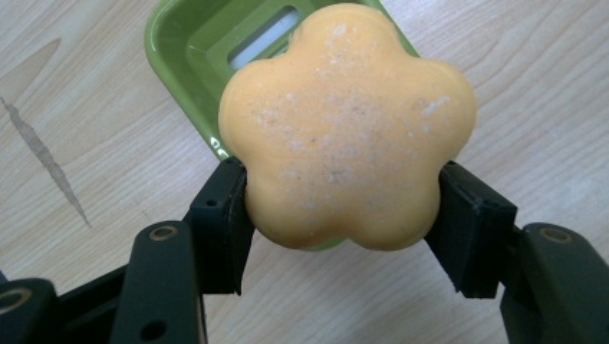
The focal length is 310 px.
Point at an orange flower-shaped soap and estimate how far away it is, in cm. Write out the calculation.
Position in the image: (348, 113)
Opposite edges: (245, 67), (437, 209)
Apparent size = sqrt((437 - 245)^2 + (209 - 67)^2) = 239 px
Real size: about 6.2 cm
Distance = focal length * real size / apparent size = 310 * 6.2 / 239 = 8.0 cm
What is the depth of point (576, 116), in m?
0.147
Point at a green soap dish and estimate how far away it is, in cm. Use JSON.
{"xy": [208, 35], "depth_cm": 14.9}
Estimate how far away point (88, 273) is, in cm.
19.0
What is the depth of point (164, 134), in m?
0.174
